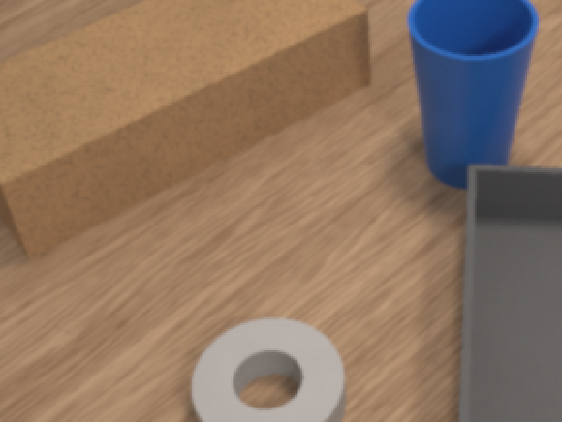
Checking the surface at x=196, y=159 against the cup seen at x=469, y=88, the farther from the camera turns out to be the surface at x=196, y=159.
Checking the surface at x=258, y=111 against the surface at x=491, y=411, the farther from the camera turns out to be the surface at x=258, y=111.
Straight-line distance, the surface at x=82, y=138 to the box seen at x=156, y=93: 4.7 cm.
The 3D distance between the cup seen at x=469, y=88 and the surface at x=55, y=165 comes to 21.3 cm.
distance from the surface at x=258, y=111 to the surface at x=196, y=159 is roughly 4.5 cm
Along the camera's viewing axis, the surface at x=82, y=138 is 56.1 cm out.
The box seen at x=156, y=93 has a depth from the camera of 58.1 cm.
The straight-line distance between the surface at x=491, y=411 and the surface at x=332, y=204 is 15.5 cm.
